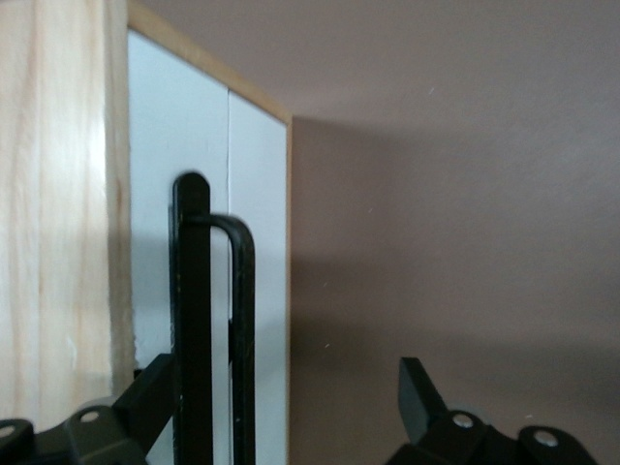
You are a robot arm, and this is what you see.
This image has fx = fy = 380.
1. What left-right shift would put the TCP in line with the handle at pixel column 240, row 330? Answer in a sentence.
With respect to the gripper tips, the lateral displacement of the handle at pixel column 240, row 330 is 2.4 centimetres to the left.
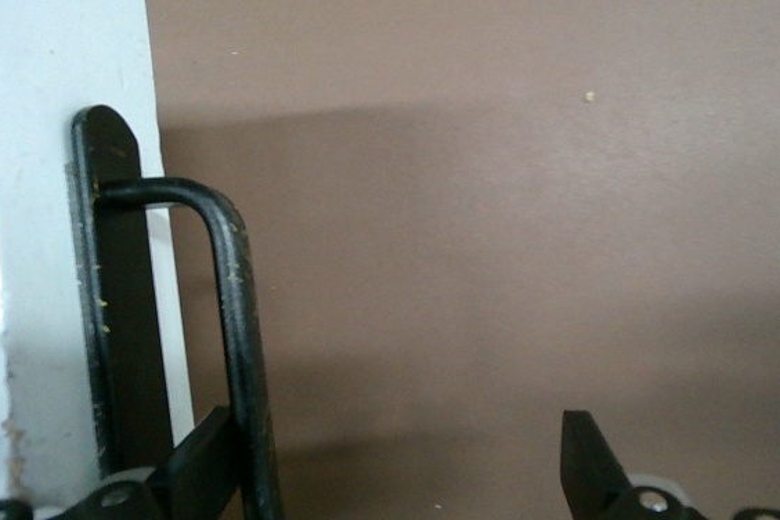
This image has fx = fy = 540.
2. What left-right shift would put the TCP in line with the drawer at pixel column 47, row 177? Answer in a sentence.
With respect to the gripper tips, the lateral displacement of the drawer at pixel column 47, row 177 is 9.3 centimetres to the left.
